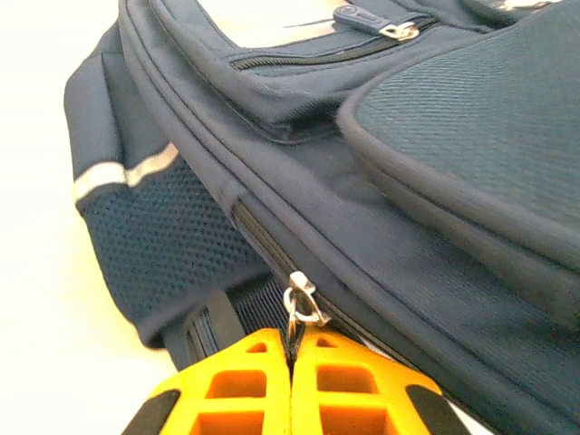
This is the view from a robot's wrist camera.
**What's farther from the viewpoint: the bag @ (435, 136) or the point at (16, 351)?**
The point at (16, 351).

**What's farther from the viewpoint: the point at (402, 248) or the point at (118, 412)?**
The point at (118, 412).

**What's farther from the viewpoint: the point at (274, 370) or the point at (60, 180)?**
The point at (60, 180).

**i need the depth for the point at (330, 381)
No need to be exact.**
7 centimetres.

